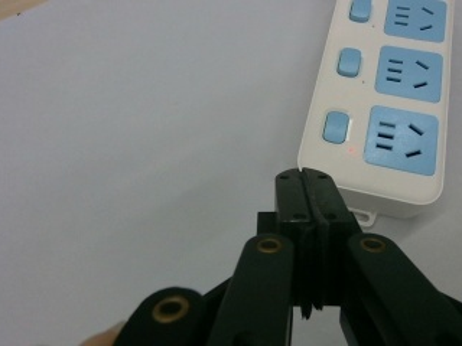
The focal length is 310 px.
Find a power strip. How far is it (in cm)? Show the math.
Position in the image: (374, 133)
Opposite edges: (311, 107), (446, 115)
Span in pixels = √((446 − 311)² + (115 − 107)²) = 135 px
Physical span ≈ 7.0 cm
Depth = focal length × physical span ÷ span in pixels = 310 × 7.0 ÷ 135 = 16.1 cm
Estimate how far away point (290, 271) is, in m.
0.064
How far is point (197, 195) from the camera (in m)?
0.182
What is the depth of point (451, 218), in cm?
17.0
